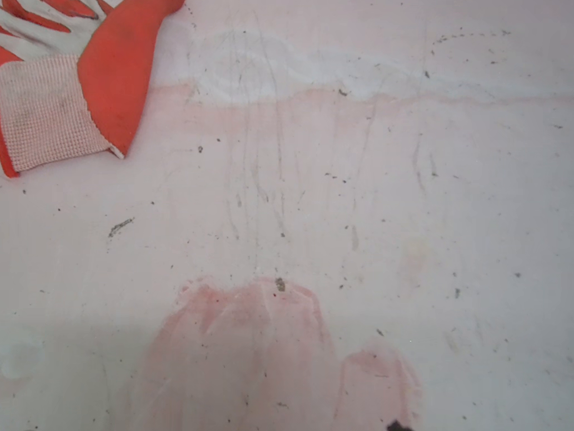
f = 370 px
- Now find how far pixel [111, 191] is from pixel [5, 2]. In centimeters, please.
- 15.6 cm
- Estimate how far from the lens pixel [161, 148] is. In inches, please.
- 7.9 in
